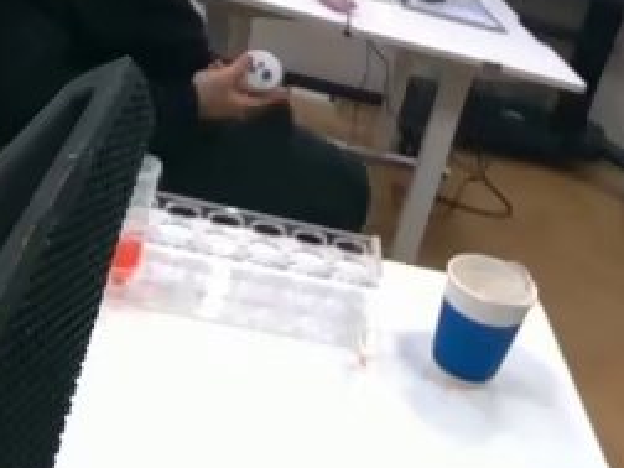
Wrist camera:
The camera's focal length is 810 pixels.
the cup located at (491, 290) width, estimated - 6.5 centimetres
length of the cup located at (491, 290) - 10.6 centimetres
